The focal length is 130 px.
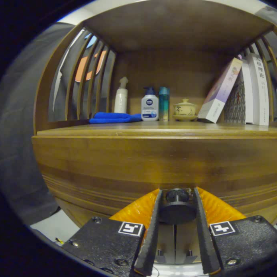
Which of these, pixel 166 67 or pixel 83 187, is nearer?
pixel 83 187

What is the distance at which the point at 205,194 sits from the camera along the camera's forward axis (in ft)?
0.347

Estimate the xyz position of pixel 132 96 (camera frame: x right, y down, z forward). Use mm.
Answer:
(-35, -189, 498)

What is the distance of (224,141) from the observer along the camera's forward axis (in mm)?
107

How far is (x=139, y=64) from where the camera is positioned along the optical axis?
1.529ft

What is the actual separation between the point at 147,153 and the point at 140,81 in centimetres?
44.7

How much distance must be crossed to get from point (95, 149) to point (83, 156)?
27 mm

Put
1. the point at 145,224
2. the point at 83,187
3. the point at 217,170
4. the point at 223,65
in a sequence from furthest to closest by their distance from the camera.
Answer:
the point at 223,65, the point at 83,187, the point at 217,170, the point at 145,224

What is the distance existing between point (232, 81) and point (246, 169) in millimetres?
274

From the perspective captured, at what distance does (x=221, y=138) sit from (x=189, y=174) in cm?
5.6

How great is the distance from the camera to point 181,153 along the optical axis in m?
0.122

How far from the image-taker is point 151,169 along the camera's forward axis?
0.134 meters

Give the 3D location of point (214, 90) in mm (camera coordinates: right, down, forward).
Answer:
(208, -164, 295)

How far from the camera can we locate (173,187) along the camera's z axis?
131 mm

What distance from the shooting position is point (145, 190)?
141 millimetres

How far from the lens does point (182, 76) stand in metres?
0.430

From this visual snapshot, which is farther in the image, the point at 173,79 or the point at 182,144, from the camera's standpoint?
the point at 173,79
